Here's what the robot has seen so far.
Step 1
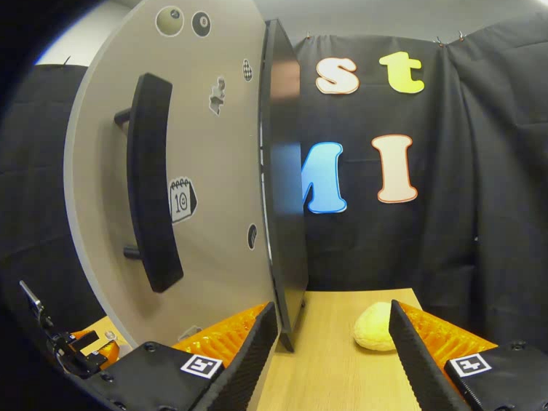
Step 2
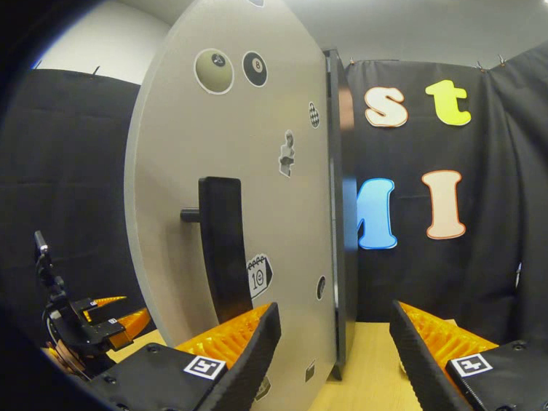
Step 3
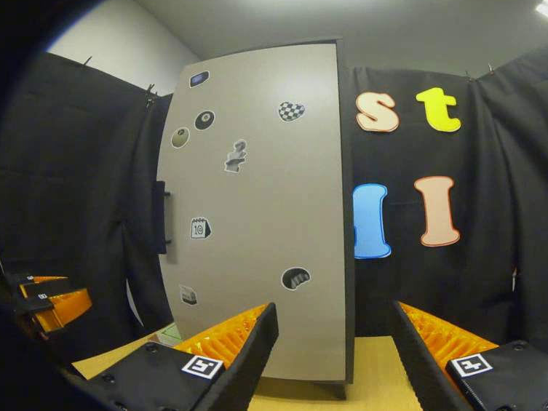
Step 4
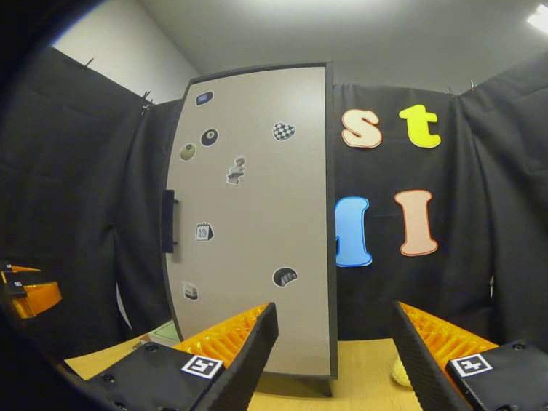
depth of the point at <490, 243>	57.1 centimetres
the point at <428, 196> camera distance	77.4 centimetres
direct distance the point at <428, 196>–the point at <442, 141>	32.0 centimetres
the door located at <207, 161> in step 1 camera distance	22.9 centimetres
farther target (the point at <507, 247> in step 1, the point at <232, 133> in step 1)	The point at <507, 247> in step 1
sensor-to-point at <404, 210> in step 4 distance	80.2 centimetres
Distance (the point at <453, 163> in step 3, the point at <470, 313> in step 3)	69.3 centimetres
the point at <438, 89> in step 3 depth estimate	73.6 centimetres
